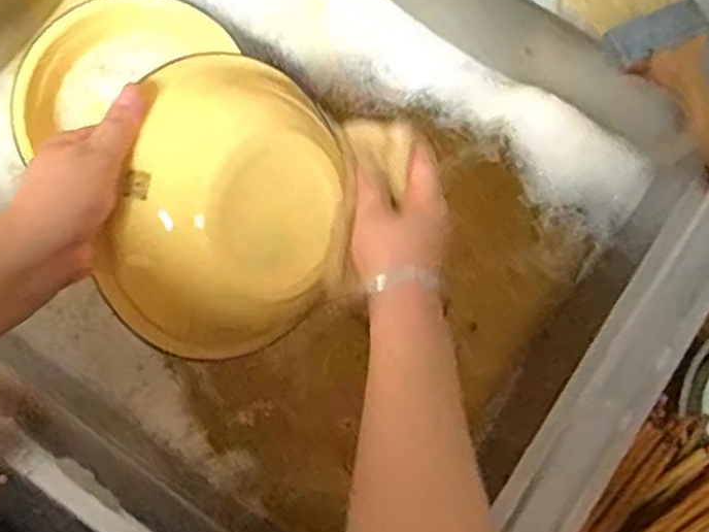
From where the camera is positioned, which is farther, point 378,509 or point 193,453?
point 193,453

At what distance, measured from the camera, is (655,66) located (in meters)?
0.475

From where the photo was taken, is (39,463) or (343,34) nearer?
(39,463)

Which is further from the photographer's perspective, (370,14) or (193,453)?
(370,14)

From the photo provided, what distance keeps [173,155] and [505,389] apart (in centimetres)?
34.0

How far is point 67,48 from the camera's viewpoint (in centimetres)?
58.5

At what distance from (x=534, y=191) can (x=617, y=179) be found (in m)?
0.067

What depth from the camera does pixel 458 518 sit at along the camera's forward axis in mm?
338

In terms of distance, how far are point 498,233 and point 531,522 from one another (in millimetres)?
254

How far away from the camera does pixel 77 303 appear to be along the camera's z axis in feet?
1.901

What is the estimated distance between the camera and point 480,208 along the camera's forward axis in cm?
61.1

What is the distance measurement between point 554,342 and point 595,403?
0.149 meters

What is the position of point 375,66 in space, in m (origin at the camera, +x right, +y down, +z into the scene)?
(0.018, -0.175, 0.617)

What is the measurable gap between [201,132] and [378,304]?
0.143 meters

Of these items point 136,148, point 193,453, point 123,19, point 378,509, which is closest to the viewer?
point 378,509

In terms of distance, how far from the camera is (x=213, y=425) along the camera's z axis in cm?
53.9

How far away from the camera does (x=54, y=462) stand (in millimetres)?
431

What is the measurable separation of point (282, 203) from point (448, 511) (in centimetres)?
19.6

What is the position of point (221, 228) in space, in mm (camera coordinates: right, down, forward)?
(-81, -23, 417)

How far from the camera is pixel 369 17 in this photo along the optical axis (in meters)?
0.615

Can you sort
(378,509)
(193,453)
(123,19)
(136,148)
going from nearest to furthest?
(378,509)
(136,148)
(193,453)
(123,19)

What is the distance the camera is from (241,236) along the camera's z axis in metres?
0.422

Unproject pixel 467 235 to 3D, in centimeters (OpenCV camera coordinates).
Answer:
(9.6, -2.6, 61.1)
